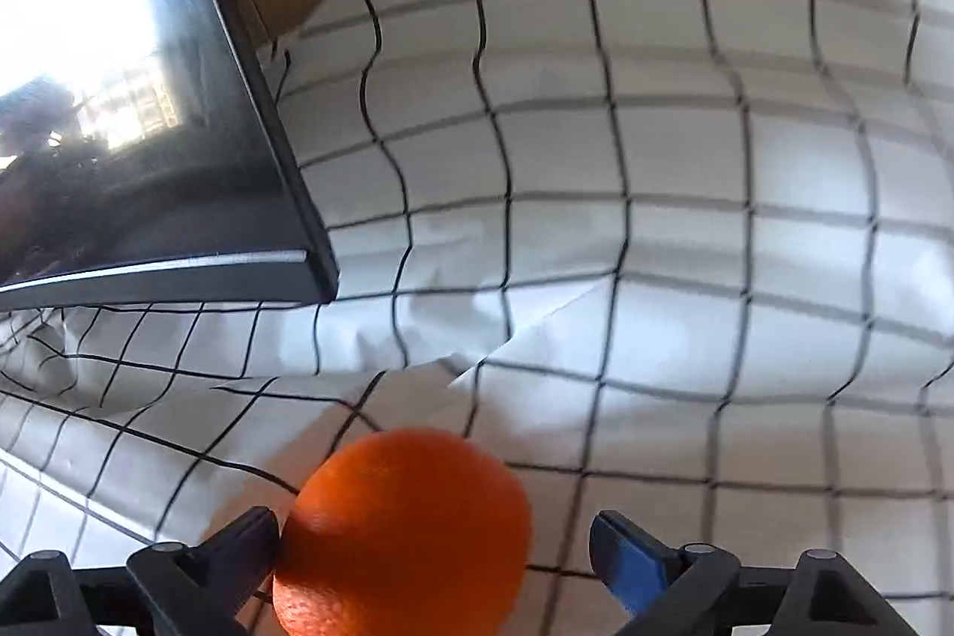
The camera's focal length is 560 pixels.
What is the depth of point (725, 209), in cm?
17.3
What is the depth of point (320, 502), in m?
0.12
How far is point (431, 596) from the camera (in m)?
0.11
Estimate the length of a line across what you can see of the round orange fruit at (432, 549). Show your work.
Actual size ≈ 5.6 cm
Opposite edges: (281, 548), (529, 551)
Size in the image = sqrt((529 - 281)^2 + (551 - 548)^2) = 248 px
